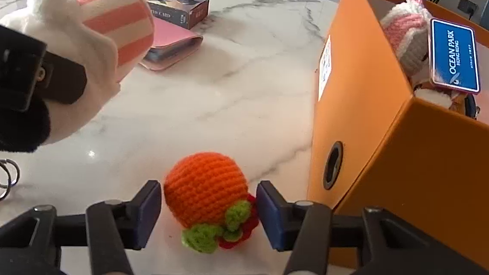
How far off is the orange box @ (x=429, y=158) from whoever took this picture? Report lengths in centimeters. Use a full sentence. In this image, the depth of the orange box @ (x=429, y=158) is roughly 10.2 centimeters.
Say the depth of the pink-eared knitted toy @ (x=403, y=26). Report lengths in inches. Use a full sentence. The distance between the lens and the pink-eared knitted toy @ (x=403, y=26) is 7.5 inches.
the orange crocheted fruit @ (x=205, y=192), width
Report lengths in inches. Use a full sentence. To fit around the orange crocheted fruit @ (x=205, y=192), the fingers should spread 1.4 inches.
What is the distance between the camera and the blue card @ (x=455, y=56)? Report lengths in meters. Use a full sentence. The blue card @ (x=455, y=56) sits 0.170 meters from the camera.
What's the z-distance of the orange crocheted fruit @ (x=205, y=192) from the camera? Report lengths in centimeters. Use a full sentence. From the lens, the orange crocheted fruit @ (x=205, y=192) is about 13.0 centimeters away.
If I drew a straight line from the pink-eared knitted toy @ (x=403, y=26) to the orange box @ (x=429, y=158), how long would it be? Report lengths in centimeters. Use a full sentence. The estimated distance from the orange box @ (x=429, y=158) to the pink-eared knitted toy @ (x=403, y=26) is 13.1 centimeters.
